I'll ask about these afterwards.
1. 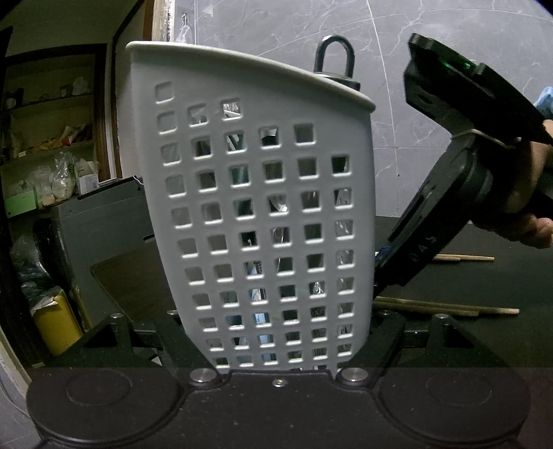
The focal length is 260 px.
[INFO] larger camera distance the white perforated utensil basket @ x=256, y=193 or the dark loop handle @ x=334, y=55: The dark loop handle.
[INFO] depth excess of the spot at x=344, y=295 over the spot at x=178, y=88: 2.4 cm.
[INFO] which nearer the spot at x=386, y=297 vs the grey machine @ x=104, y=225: The spot at x=386, y=297.
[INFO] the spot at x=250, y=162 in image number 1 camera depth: 7.2 cm.
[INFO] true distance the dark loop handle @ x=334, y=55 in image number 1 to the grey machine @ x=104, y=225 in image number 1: 101.8 cm.
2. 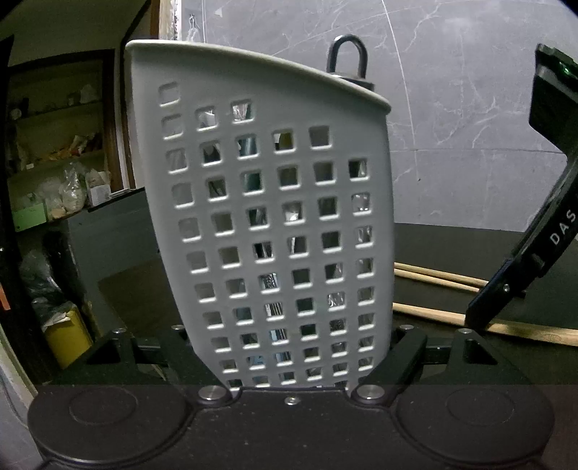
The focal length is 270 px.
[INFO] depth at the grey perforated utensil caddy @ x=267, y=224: 7.8 cm.
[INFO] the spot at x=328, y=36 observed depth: 45.3 cm.
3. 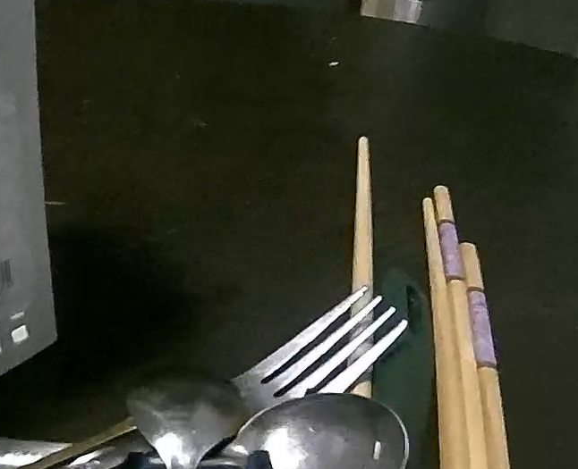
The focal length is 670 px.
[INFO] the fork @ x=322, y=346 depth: 20.4 cm.
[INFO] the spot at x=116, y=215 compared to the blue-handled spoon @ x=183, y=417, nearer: The blue-handled spoon @ x=183, y=417.
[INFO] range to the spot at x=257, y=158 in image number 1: 7.2 cm.
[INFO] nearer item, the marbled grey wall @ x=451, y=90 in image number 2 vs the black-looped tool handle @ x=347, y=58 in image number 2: The marbled grey wall.
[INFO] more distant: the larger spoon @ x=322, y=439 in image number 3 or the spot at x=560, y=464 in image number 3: The spot at x=560, y=464 in image number 3.
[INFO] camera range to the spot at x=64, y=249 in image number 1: 78.2 cm.
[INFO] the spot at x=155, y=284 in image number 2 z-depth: 35.1 cm.
